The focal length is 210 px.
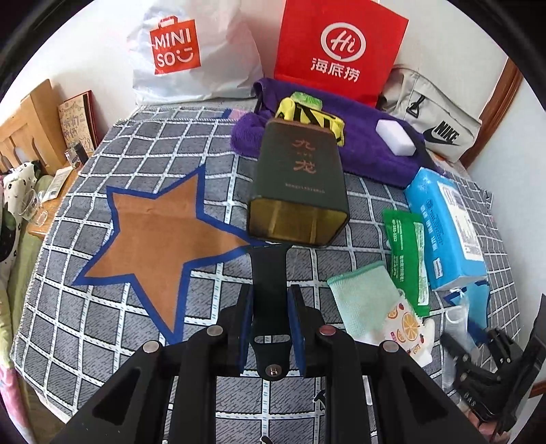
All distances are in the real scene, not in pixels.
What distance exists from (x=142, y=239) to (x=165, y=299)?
6.6cm

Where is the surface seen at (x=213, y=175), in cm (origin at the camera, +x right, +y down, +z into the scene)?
(-6.4, -7.0, 22.7)

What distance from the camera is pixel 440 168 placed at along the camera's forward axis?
1.130 ft

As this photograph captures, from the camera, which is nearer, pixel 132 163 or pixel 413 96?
pixel 132 163

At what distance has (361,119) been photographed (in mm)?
350

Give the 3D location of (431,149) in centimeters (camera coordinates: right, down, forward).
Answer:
(41.4, -22.5, 38.4)

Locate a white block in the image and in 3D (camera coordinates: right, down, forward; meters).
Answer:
[396, 138], at (0.230, -0.179, 0.300)

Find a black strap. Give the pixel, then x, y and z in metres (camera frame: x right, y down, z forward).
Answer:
[270, 263], at (0.000, 0.016, 0.130)

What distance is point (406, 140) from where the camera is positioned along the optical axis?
0.296 metres

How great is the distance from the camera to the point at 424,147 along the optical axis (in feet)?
0.992

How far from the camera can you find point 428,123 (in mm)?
327

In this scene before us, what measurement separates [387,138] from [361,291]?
314mm

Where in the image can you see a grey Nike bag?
(440, 126)

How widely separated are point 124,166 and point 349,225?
11.58 inches

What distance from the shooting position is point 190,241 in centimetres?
18.5

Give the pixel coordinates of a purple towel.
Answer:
(375,154)

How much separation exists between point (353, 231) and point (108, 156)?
344mm

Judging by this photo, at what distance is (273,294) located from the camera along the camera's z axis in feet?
0.394

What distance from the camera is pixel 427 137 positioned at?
35.5 centimetres

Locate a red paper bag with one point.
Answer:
[338, 48]

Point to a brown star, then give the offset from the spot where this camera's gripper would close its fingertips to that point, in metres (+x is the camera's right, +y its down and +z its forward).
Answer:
(154, 239), offset (-0.111, -0.033, 0.049)

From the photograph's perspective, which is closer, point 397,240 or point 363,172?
point 397,240

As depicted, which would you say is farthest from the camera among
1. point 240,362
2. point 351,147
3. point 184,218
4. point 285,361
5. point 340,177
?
point 351,147
